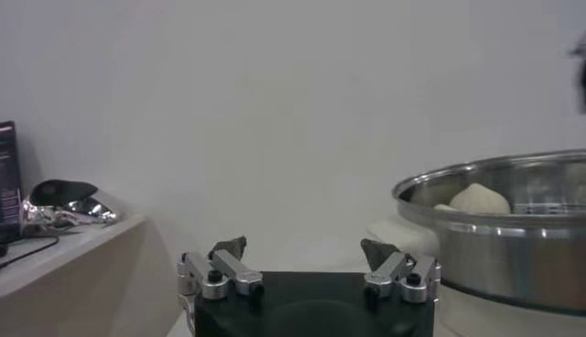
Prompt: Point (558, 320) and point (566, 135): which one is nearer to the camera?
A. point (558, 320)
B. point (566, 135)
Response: A. point (558, 320)

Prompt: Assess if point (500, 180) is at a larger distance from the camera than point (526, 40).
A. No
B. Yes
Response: A. No

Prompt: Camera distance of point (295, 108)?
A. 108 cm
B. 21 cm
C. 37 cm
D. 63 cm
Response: D. 63 cm

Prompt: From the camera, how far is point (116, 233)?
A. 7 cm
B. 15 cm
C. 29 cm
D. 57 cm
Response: D. 57 cm

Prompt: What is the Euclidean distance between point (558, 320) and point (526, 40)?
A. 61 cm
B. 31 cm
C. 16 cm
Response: A. 61 cm

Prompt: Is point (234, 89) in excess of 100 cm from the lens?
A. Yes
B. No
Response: B. No

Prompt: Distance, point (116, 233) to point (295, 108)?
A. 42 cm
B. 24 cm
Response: A. 42 cm

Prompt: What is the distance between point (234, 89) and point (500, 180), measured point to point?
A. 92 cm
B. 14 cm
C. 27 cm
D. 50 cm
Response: D. 50 cm

